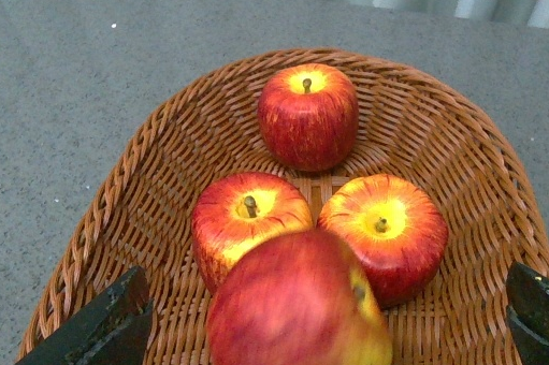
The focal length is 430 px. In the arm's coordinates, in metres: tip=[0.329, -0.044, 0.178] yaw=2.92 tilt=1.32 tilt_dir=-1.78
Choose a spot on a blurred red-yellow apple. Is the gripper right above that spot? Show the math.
Blurred red-yellow apple: pixel (297, 329)
Where the gripper would land: (306, 352)
Error right in the image ≈ -0.003 m
Error up in the image ≈ 0.007 m
Image right, in the arm's axes = (cos(yaw), sin(yaw)) = (cos(2.92), sin(2.92)) = (-0.976, 0.220)
Image up, in the arm's axes = (-sin(yaw), cos(yaw)) = (-0.220, -0.976)
Move = error right × image right + error up × image up = -0.003 × (-0.976, 0.220) + 0.007 × (-0.220, -0.976) = (0.001, -0.007) m
New position = tip + move = (0.329, -0.044) + (0.001, -0.007) = (0.330, -0.051) m
Length of the move = √(0.001² + (-0.007)²) = 0.007 m
Lined up (within 0.02 m)? 0.007 < 0.02, so yes
